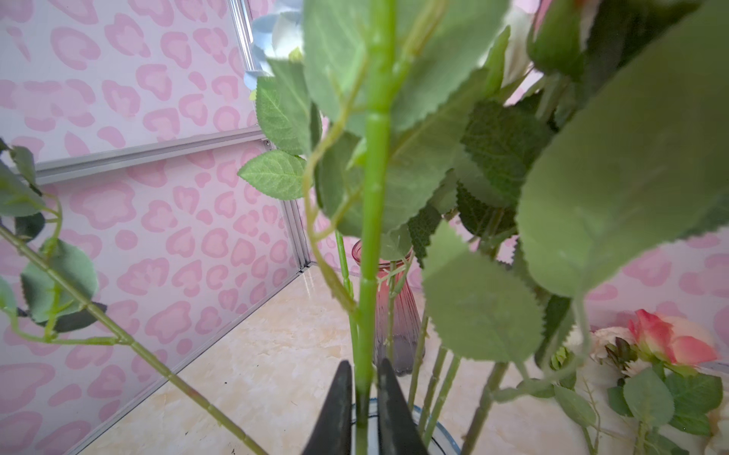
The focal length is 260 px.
> how far is the thick green stem seen at <67, 285> off the gripper centerline, left or right? Use m. Use a full sentence.
The horizontal offset in the image from the tool tip to the thick green stem seen at <67, 285> is 0.141 m to the left.
> What's the forward offset of the thick green stem seen at <67, 285> from the fingertips along the tool axis? Use m. Use a full sentence.
Ignoring sideways offset, the thick green stem seen at <67, 285> is ahead of the fingertips along the gripper's axis by 0.038 m.
> vertical offset of the thick green stem seen at <67, 285> from the tool axis in the end effector's frame? Use m. Use a full sentence.
To bring the jaws onto the thick green stem seen at <67, 285> vertically in the wrist view, the gripper should travel 0.009 m up.
